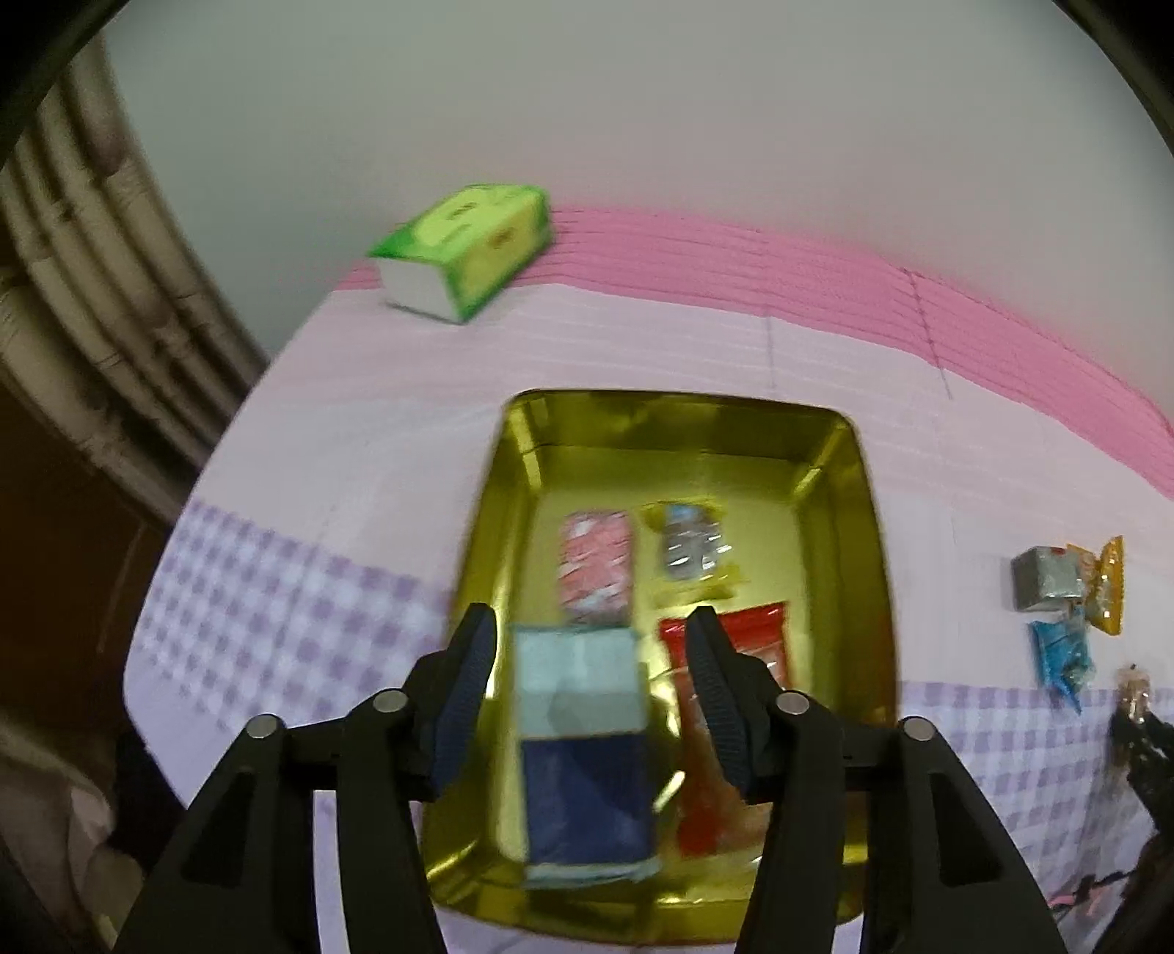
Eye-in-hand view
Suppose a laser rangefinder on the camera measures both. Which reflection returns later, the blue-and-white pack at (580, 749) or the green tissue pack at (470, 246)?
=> The green tissue pack.
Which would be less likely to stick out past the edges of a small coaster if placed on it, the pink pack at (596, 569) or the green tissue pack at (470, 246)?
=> The pink pack.
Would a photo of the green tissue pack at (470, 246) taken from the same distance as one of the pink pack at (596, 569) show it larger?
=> Yes.
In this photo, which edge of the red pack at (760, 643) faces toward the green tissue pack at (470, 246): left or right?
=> Left.
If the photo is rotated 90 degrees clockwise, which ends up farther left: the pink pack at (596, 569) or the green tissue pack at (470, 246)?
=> The pink pack.
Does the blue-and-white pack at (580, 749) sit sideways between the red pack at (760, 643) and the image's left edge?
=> Yes.
